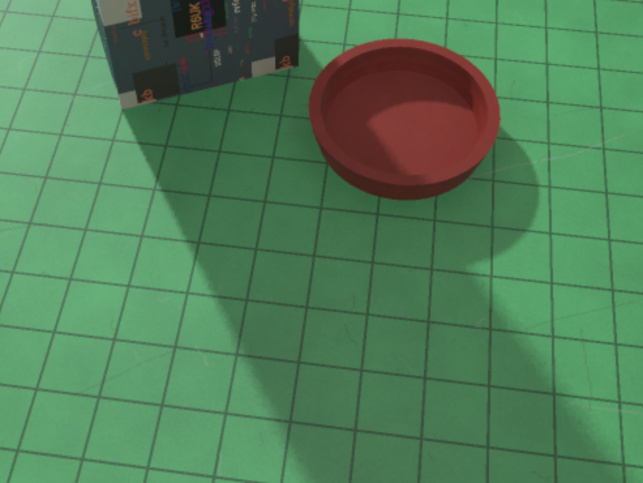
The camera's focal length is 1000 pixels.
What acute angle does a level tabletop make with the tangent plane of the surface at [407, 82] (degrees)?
0

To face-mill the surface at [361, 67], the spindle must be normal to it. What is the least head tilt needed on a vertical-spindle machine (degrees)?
77

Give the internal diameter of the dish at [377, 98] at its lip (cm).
6.3

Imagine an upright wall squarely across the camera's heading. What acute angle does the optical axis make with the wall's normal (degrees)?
57

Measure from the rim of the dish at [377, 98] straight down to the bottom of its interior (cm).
1.1

